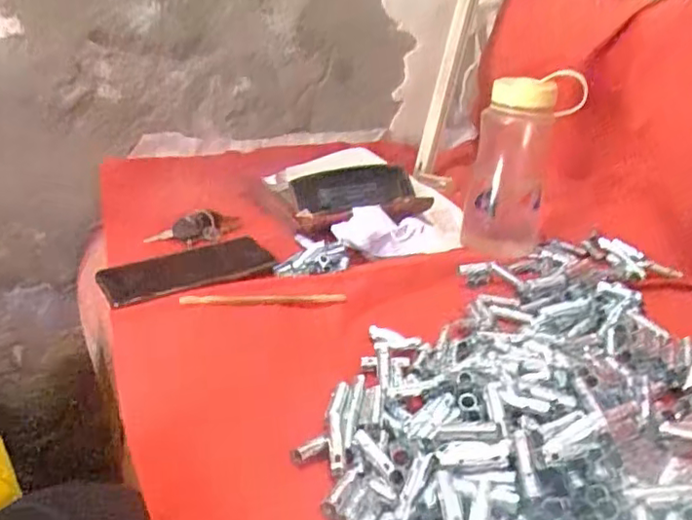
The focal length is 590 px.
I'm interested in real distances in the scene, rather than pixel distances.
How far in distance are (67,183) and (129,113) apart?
0.15 metres

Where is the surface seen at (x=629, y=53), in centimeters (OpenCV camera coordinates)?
(34.7, -25.4, 72.7)

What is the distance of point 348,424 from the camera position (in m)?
0.41

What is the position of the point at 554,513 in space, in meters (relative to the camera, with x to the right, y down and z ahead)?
(0.108, 0.132, 0.310)

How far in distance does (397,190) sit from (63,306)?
1.564 ft

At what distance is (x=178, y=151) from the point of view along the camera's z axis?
78.3 cm

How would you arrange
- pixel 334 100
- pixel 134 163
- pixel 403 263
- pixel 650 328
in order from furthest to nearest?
pixel 334 100, pixel 134 163, pixel 403 263, pixel 650 328

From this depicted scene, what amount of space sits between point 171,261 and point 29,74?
306mm

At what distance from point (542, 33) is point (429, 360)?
2.399 feet

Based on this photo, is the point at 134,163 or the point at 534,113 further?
the point at 134,163

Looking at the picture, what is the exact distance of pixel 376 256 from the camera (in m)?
0.65

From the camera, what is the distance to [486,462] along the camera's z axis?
343 mm

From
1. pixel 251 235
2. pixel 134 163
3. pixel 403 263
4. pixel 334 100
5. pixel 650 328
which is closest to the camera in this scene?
pixel 650 328

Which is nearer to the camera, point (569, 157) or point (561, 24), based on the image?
point (569, 157)

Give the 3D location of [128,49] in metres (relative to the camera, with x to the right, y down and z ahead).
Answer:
(-0.273, -0.265, 0.746)

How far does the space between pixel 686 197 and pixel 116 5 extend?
0.78m

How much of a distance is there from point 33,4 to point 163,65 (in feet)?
0.75

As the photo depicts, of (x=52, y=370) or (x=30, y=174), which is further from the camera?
(x=52, y=370)

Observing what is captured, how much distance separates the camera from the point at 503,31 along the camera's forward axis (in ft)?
3.13

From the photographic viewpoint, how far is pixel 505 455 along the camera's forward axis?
0.34 metres

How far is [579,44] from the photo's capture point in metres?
1.01

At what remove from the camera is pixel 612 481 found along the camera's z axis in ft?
1.02

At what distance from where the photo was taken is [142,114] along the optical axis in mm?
864
